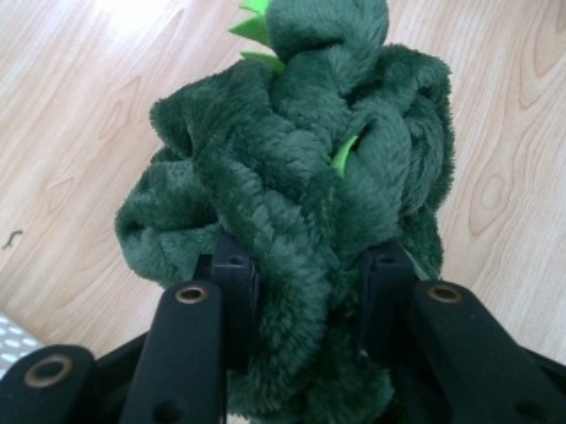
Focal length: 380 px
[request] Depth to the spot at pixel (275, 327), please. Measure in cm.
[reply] From where the picture was taken, the spot at pixel (275, 327) is about 8.0cm away.
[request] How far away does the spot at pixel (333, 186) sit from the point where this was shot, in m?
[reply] In camera coordinates, the spot at pixel (333, 186) has a depth of 0.079m.
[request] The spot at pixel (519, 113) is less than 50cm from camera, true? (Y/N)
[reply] Y
